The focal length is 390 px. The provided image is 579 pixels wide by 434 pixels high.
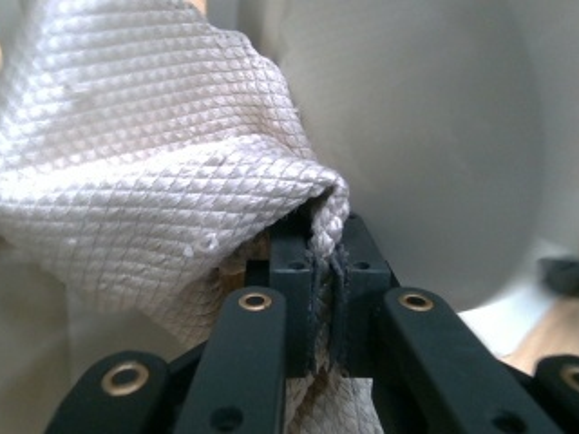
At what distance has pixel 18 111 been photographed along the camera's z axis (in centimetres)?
10.5

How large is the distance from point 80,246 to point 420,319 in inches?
3.31

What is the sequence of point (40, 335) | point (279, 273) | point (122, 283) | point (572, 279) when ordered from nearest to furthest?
point (279, 273), point (122, 283), point (40, 335), point (572, 279)

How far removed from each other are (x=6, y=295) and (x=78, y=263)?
0.284 feet

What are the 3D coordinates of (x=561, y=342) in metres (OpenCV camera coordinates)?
(0.138, 0.064, 0.204)

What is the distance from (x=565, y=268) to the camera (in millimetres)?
196

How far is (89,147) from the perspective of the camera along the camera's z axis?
0.12 metres

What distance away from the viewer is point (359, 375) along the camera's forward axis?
84 millimetres

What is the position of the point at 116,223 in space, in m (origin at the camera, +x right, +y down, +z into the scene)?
(-0.044, 0.002, 0.097)

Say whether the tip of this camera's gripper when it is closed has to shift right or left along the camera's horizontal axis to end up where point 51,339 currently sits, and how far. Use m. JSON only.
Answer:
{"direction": "left", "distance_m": 0.102}

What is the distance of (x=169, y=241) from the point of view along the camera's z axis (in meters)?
0.10

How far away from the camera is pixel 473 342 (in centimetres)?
6.2

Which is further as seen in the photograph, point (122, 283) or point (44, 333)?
point (44, 333)

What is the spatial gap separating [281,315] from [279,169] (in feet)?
0.13

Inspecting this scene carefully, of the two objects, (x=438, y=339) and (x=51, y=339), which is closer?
(x=438, y=339)

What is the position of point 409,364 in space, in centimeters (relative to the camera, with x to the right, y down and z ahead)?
(1.9, 2.3, 6.1)

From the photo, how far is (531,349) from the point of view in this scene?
0.650 feet

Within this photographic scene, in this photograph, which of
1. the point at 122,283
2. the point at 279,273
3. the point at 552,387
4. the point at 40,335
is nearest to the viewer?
the point at 552,387

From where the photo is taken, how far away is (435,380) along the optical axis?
2.13 inches

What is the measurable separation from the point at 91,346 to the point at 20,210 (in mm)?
83

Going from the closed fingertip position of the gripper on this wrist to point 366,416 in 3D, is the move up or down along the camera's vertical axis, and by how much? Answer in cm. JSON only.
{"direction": "down", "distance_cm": 3.8}

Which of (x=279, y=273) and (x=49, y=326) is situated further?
(x=49, y=326)

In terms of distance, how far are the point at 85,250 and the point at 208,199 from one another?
37 millimetres

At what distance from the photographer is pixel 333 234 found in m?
0.09

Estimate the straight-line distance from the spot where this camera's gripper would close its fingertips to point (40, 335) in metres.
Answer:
0.12

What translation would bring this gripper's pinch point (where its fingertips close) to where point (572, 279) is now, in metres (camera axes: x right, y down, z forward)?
(0.132, 0.023, 0.081)
